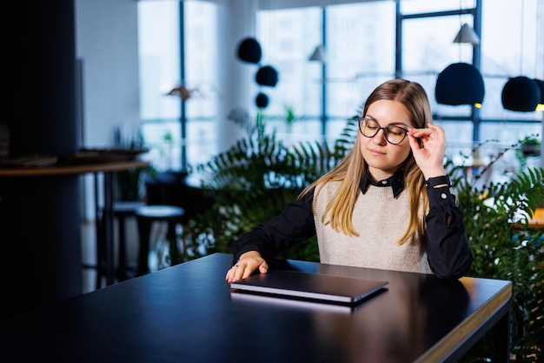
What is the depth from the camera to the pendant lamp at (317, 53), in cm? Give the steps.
Opposite edges: (319, 45), (319, 62)
True size across the line of sight: about 22.5 cm
Apparent size = 62 - 45 = 17 px
Focal length: about 760 px
Depth = focal length * true size / apparent size = 760 * 22.5 / 17 = 1005.9 cm
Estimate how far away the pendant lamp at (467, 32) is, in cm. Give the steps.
Opposite edges: (452, 41), (479, 41)
True size across the line of sight: about 23.4 cm
Apparent size = 479 - 452 = 27 px
Depth = focal length * true size / apparent size = 760 * 23.4 / 27 = 658.7 cm
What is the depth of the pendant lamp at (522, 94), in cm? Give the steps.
Opposite edges: (501, 95), (540, 95)
True size across the line of sight: about 19.5 cm
Apparent size = 540 - 501 = 39 px
Depth = focal length * true size / apparent size = 760 * 19.5 / 39 = 380.0 cm
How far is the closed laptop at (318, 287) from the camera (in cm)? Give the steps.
Opposite edges: (230, 287), (387, 283)
True size across the line of sight: about 36.0 cm
Apparent size = sqrt((387 - 230)^2 + (287 - 283)^2) = 157 px
Depth = focal length * true size / apparent size = 760 * 36.0 / 157 = 174.3 cm
